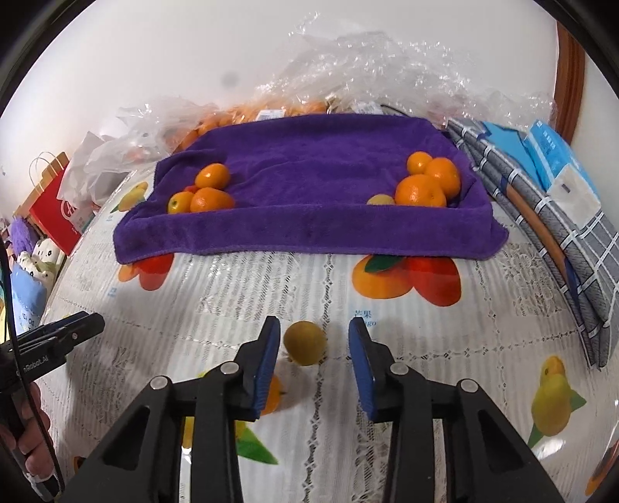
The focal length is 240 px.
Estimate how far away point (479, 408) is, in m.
0.051
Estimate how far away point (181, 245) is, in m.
0.192
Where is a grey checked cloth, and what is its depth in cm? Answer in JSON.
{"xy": [497, 166], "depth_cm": 18.1}
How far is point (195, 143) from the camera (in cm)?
27.8
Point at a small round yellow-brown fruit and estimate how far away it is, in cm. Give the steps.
Pixel: (304, 337)
Edges: (289, 326), (321, 358)
Size in the image = sqrt((321 - 289)^2 + (358 - 326)^2) = 45 px
Actual size ≈ 2.6 cm
Depth = focal length * actual size / size in the image = 240 * 2.6 / 45 = 13.9 cm
